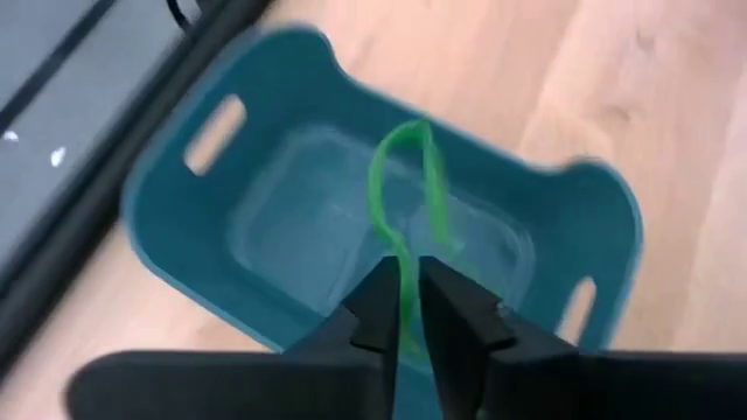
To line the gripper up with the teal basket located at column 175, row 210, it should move 83 mm to the left and 10 mm up.
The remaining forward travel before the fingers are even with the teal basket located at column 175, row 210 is 32 mm.
